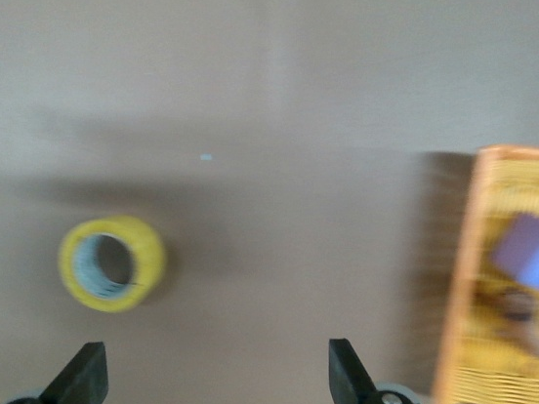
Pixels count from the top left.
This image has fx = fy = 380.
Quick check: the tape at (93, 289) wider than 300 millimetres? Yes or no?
No.

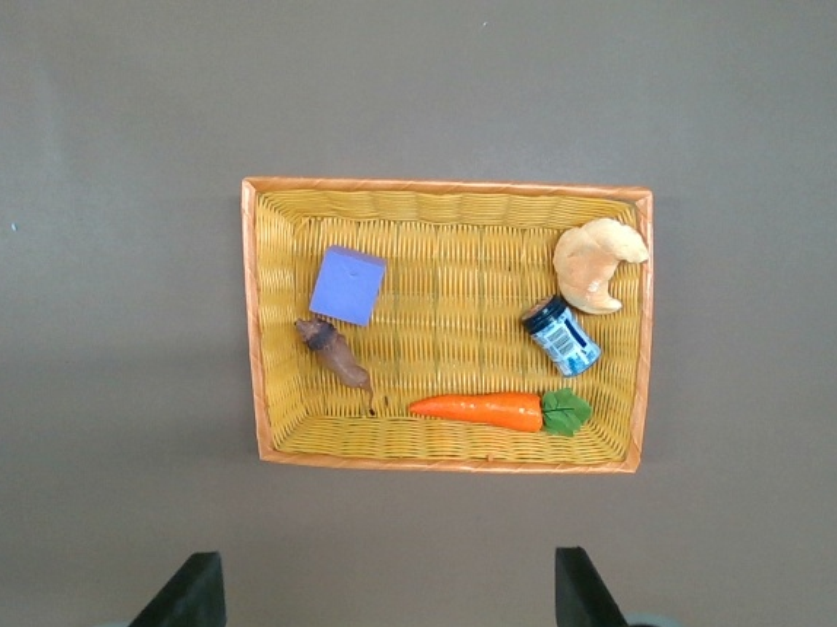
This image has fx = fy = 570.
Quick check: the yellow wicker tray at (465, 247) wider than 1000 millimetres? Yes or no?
No.

